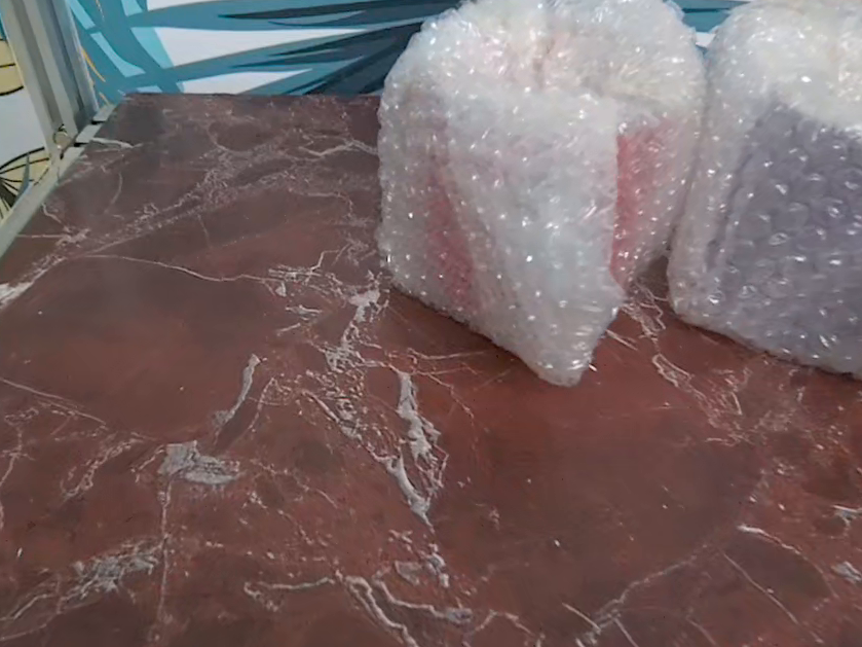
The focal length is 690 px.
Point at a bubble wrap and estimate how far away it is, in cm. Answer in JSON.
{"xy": [576, 219], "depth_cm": 19.9}
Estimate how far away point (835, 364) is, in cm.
27.0
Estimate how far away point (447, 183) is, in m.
0.245
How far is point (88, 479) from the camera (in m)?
0.258
